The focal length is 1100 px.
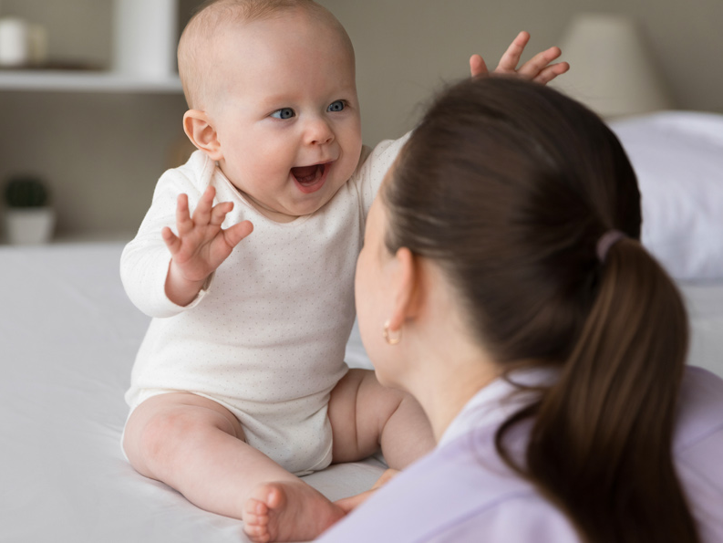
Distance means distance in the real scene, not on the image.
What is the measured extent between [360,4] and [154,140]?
2.24ft

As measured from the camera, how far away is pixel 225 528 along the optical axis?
83cm

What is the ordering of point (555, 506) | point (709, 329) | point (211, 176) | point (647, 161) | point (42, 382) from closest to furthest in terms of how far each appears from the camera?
point (555, 506) → point (211, 176) → point (42, 382) → point (709, 329) → point (647, 161)

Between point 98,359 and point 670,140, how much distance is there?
1263mm

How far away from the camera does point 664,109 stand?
3042 millimetres

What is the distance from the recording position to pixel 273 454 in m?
0.98

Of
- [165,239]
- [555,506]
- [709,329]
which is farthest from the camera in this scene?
[709,329]

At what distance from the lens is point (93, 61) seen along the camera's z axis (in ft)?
9.68

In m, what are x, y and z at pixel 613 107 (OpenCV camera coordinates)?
(0.69, -0.45, 3.03)

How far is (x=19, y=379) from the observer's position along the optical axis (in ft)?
3.96

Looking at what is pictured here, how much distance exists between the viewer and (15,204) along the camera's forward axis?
9.22 ft

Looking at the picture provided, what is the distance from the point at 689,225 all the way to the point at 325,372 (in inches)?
43.2

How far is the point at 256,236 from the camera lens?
3.12 feet

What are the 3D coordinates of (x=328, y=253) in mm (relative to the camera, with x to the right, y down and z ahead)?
(-29, -16, 983)

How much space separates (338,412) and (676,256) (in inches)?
41.7

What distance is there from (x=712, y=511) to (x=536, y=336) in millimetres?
143

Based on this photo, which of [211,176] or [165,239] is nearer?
[165,239]

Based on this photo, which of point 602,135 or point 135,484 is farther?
point 135,484

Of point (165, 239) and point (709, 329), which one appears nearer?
point (165, 239)

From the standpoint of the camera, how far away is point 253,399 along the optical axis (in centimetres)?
98

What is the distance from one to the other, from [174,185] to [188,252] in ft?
0.52

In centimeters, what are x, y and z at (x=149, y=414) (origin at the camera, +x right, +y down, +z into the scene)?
(-18, 12, 94)

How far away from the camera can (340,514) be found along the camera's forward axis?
83 cm
